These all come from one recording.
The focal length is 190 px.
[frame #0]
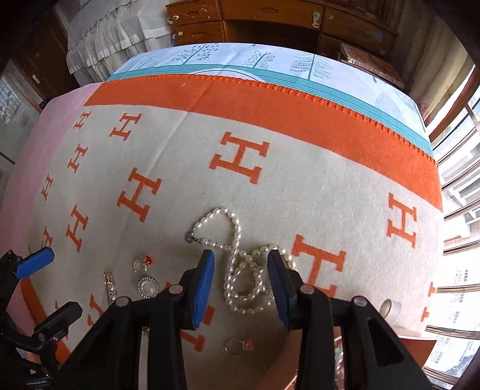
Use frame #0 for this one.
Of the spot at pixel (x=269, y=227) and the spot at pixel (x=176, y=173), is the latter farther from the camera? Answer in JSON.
{"estimate": true}
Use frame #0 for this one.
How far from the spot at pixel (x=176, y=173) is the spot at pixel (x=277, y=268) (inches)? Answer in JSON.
{"estimate_in": 4.8}
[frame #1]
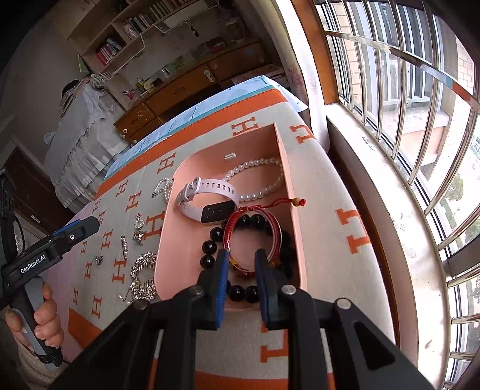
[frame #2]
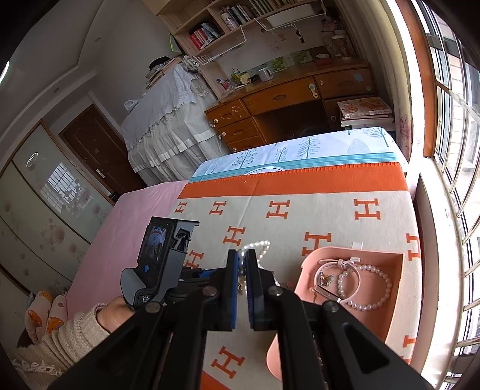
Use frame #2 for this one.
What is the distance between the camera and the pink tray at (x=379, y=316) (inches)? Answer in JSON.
{"estimate_in": 5.8}
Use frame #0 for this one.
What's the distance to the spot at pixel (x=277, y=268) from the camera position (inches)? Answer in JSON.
{"estimate_in": 3.9}
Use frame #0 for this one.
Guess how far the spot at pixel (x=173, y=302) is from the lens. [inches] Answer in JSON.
{"estimate_in": 2.7}
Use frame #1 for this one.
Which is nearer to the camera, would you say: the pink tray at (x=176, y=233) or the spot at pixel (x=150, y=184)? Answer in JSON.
{"estimate": "pink tray at (x=176, y=233)"}
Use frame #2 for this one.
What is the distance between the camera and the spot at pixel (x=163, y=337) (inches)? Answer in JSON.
{"estimate_in": 2.1}
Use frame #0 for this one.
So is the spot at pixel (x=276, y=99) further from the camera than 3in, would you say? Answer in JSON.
{"estimate": true}
